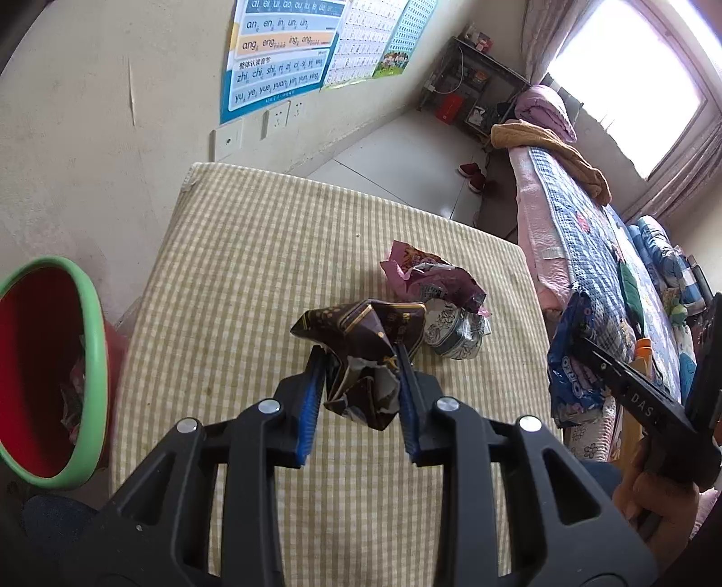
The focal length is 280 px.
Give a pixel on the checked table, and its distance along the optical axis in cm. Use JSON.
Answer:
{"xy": [253, 252], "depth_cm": 27.5}

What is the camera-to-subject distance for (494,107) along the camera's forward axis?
1806mm

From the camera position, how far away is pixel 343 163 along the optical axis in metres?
1.161

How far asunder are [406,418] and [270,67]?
26.45 inches

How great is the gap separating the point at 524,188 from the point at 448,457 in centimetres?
95.8

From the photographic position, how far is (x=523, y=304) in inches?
15.04

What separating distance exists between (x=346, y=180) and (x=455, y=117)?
5.061 feet

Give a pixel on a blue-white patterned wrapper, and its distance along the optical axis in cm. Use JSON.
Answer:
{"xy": [456, 332], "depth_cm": 26.1}

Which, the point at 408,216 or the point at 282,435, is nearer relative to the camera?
the point at 282,435

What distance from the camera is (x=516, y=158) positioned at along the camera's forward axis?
40.01 inches

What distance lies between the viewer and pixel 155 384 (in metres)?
0.178

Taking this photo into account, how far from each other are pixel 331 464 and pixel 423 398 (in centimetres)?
17.0

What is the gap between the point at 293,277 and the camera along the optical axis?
27.7 centimetres

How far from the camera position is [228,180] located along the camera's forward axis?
313 mm

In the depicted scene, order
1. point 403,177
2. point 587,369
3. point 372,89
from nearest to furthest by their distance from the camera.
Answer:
1. point 587,369
2. point 372,89
3. point 403,177

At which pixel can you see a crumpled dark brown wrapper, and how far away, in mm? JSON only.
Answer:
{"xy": [365, 342], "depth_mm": 104}

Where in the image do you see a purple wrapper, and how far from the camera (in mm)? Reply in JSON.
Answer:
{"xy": [429, 275], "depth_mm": 266}

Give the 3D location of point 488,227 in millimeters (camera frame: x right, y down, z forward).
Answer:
(528, -227, 1030)

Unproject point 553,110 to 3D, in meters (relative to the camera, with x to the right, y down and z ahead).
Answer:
(1.339, -1.187, 1.273)

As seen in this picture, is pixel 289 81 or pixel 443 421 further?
pixel 289 81

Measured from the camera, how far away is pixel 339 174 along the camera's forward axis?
111.5 cm
